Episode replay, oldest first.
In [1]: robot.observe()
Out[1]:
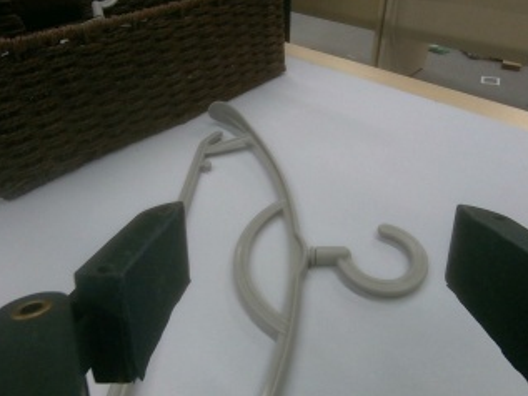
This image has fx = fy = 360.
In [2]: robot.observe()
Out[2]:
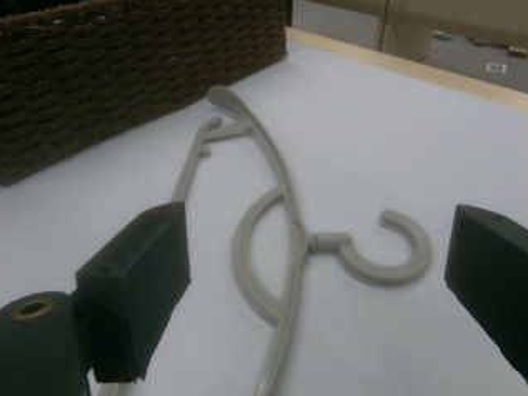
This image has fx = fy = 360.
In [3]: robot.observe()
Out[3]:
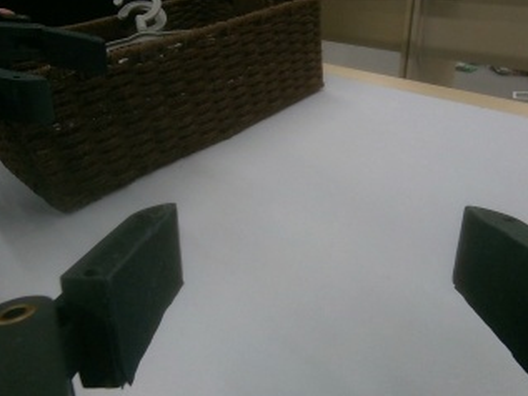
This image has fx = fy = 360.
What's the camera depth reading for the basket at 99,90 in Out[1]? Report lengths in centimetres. 34.3
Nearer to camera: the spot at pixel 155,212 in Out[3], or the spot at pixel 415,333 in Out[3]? spot at pixel 155,212 in Out[3]
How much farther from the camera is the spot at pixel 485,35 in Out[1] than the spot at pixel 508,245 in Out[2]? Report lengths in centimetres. 128.8
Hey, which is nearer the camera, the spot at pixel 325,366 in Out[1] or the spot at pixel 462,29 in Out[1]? spot at pixel 325,366 in Out[1]
